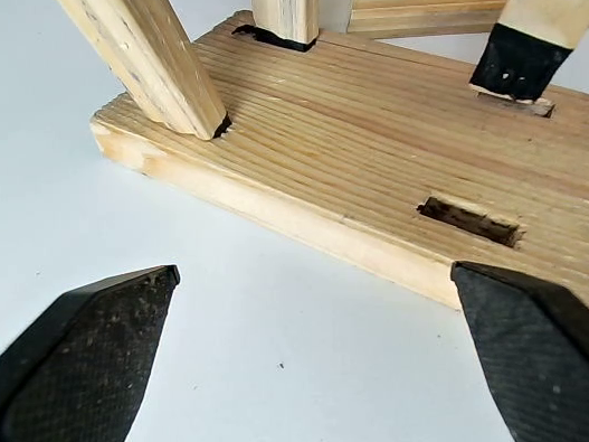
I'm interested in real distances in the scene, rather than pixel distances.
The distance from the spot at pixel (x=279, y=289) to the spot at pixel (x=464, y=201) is 8.6 centimetres.
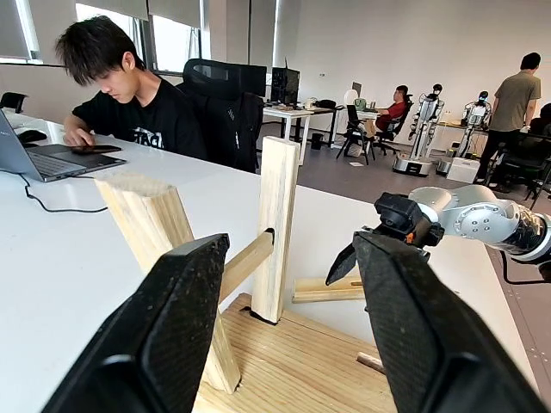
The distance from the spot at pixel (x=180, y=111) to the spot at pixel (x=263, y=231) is 86.7 centimetres.
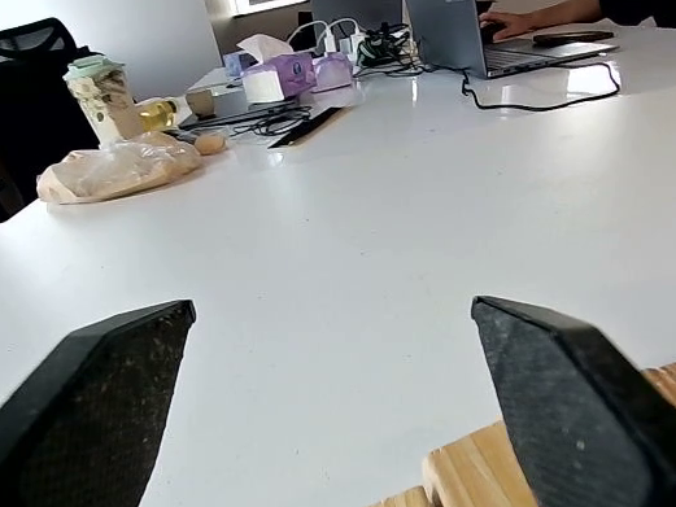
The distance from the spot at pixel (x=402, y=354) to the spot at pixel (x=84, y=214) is 46.5 centimetres.
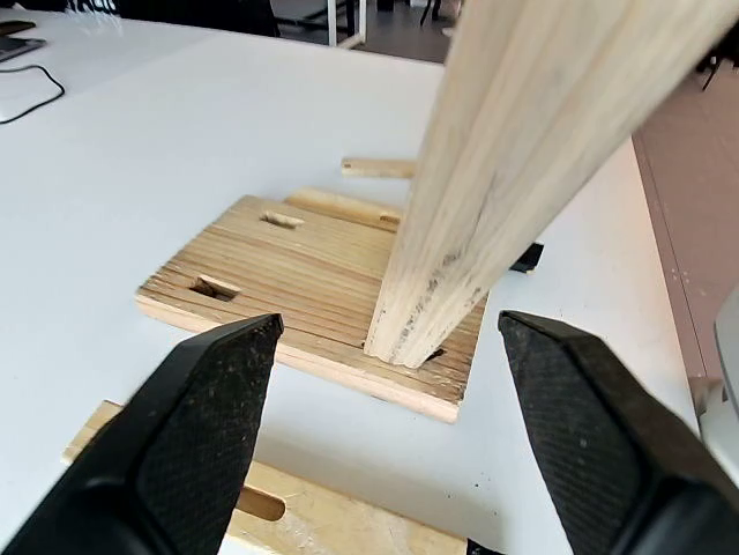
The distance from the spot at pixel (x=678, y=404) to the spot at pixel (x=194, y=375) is 31.3 centimetres.
